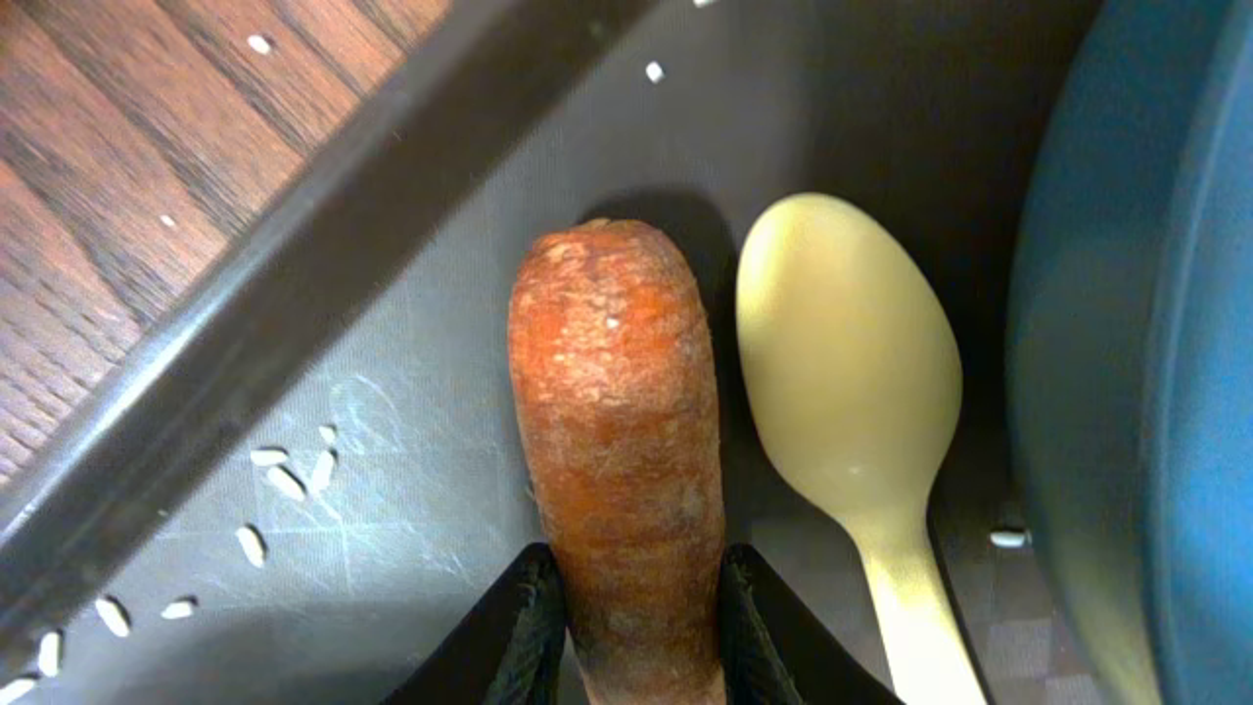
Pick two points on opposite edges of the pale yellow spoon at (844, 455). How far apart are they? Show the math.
Actual size: about 2.9 cm
Edge pixels: (775, 467), (951, 438)
Apparent size = sqrt((951 - 775)^2 + (467 - 438)^2) = 178 px
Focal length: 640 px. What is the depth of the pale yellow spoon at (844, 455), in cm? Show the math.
Distance = focal length * actual size / apparent size = 640 * 2.9 / 178 = 10.4 cm
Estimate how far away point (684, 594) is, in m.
0.09
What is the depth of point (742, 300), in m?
0.10
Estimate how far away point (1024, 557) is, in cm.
11.4
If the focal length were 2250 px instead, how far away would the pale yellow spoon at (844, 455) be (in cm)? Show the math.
Distance = focal length * actual size / apparent size = 2250 * 2.9 / 178 = 36.7 cm
